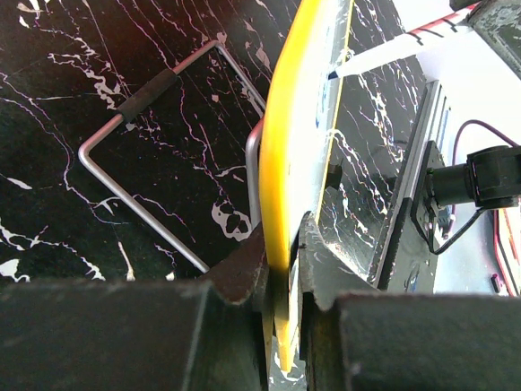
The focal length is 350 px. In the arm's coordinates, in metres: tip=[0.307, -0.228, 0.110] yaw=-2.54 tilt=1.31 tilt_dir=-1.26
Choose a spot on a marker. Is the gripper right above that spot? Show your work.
Marker: at (429, 35)
Going straight down, the gripper lands at: (161, 245)
Offset right in the picture ≈ 0.023 m
Offset up in the picture ≈ 0.078 m
Picture right, in the arm's axes = (cos(yaw), sin(yaw)) = (cos(-2.54), sin(-2.54)) = (-0.824, -0.566)
Picture up, in the arm's axes = (-sin(yaw), cos(yaw)) = (0.566, -0.824)
Move = offset right · picture right + offset up · picture up = 0.023 · (-0.824, -0.566) + 0.078 · (0.566, -0.824) = (0.025, -0.077) m
Goal = tip + move = (0.307, -0.228) + (0.025, -0.077) = (0.332, -0.305) m
Distance to move = √(0.025² + (-0.077)²) = 0.081 m
Lined up (within 0.02 m)? 0.081 ≥ 0.02, so no
